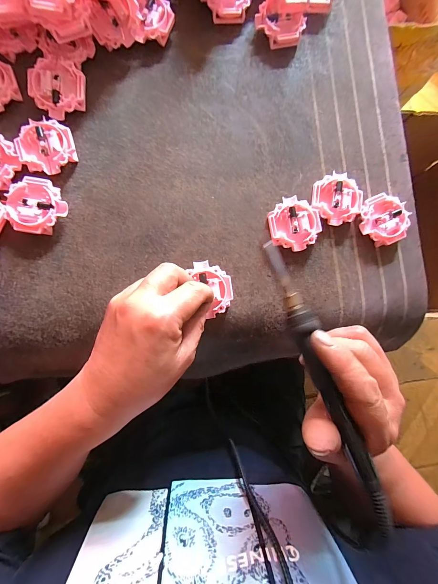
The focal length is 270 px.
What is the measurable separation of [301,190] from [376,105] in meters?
0.14

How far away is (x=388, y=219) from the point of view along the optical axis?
0.28 meters

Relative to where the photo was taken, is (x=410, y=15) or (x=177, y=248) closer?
(x=177, y=248)

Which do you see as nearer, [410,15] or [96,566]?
[96,566]

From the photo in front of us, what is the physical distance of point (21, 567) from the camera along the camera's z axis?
205mm

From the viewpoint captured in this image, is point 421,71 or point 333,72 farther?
point 421,71

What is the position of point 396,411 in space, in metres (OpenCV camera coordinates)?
(0.120, 0.080, 0.179)

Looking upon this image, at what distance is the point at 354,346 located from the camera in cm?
18.1

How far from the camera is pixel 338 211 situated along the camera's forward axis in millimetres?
279

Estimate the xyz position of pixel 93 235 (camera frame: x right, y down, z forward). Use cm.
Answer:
(-12.7, -5.7, 26.8)

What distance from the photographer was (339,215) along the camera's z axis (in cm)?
27.9

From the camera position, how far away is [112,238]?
0.881 feet

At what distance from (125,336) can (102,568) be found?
173 millimetres

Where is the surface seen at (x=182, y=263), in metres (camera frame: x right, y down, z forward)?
(-0.037, -0.030, 0.273)

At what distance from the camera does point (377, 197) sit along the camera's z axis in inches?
11.19

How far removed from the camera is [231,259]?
0.912ft

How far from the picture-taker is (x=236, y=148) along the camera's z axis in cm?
28.8

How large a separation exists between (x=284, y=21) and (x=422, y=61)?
541 millimetres

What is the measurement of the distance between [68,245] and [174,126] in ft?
0.55

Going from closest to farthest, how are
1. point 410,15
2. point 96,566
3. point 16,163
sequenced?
1. point 96,566
2. point 16,163
3. point 410,15

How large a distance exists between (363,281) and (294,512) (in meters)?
0.24

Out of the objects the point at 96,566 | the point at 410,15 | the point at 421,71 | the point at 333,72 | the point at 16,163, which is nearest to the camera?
the point at 96,566

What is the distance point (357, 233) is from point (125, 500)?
36.5 centimetres
